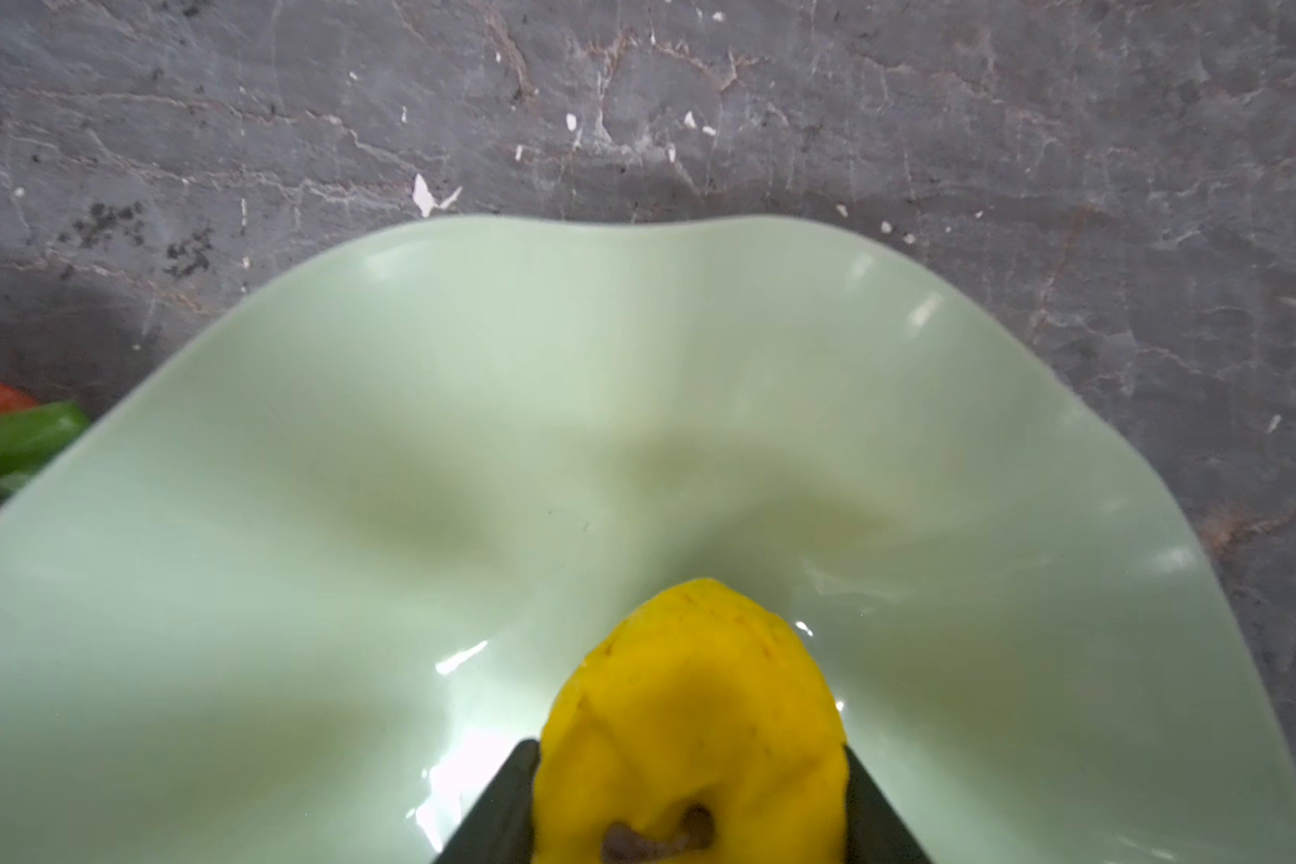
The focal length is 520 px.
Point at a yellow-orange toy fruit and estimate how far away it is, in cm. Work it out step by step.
Pixel: (692, 731)
Edges: (541, 757), (844, 757)
Apparent size = 844 - 541 = 303 px
Actual size ≈ 4.6 cm
Depth = focal length · actual size / apparent size = 520 · 4.6 / 303 = 7.9 cm
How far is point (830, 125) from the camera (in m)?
0.143
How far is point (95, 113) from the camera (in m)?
0.124
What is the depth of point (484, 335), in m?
0.077
